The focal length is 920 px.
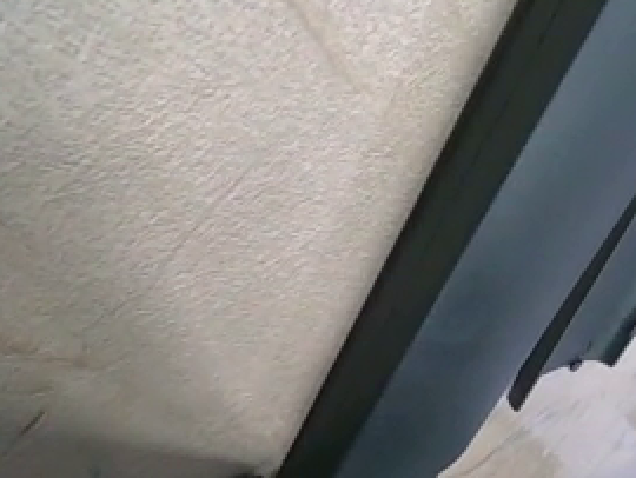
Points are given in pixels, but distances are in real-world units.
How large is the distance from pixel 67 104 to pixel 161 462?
61 mm

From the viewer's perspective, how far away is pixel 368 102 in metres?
0.106

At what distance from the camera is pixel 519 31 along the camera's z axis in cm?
11.3

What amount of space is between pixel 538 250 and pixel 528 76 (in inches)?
1.28

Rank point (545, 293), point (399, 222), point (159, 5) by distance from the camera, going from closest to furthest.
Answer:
point (159, 5) < point (399, 222) < point (545, 293)

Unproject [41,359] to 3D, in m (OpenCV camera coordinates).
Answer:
(-0.029, 0.013, 0.096)

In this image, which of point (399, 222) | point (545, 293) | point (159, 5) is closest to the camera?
point (159, 5)

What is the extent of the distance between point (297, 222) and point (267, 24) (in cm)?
2.9

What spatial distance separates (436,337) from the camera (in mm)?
134

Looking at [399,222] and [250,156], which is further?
[399,222]

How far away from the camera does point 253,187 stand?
0.102 m

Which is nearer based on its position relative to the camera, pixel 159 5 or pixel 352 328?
pixel 159 5

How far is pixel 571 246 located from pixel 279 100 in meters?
0.065

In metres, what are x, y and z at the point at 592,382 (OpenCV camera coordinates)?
(0.072, 0.038, 0.238)

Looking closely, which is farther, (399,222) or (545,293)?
(545,293)

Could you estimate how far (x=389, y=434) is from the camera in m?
0.146

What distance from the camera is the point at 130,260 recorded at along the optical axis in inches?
3.76

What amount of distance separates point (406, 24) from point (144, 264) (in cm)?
3.8

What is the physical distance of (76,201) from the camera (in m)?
0.086

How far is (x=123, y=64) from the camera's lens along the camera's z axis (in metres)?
0.081

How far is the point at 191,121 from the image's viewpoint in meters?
0.090

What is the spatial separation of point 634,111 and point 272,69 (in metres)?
0.058

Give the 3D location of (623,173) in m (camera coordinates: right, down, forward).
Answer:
(0.045, -0.010, 0.138)
